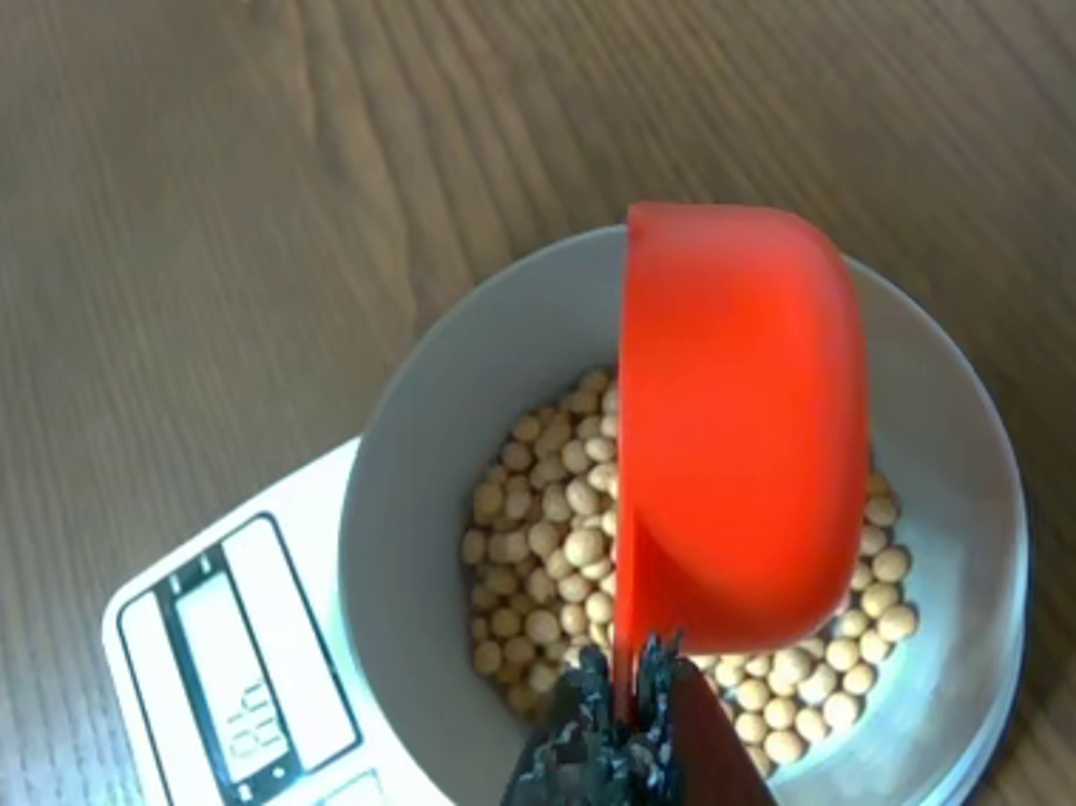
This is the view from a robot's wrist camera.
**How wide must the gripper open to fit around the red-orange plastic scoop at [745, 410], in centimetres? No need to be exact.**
3 cm

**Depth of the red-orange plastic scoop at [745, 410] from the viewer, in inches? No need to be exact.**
I'd say 4 in.

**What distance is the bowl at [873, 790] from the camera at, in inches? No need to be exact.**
The bowl at [873, 790] sits about 6 in away.

